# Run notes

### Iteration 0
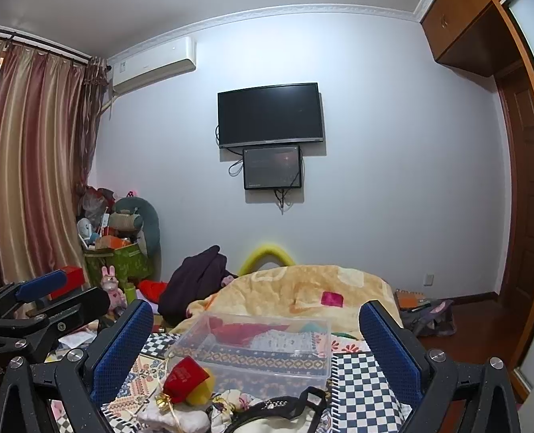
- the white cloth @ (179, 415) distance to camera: 0.2 metres
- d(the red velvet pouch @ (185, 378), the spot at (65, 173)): 2.1 metres

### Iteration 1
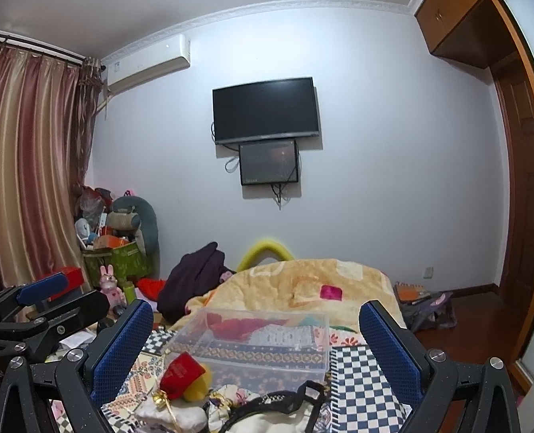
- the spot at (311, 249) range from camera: 1.8 metres
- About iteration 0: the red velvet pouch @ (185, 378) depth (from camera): 0.3 metres
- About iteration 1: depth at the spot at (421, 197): 1.6 metres
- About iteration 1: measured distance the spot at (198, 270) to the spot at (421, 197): 1.6 metres
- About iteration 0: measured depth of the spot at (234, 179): 1.8 metres
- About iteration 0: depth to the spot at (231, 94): 1.7 metres
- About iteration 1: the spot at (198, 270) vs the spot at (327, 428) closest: The spot at (327, 428)
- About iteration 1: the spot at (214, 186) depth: 1.8 metres
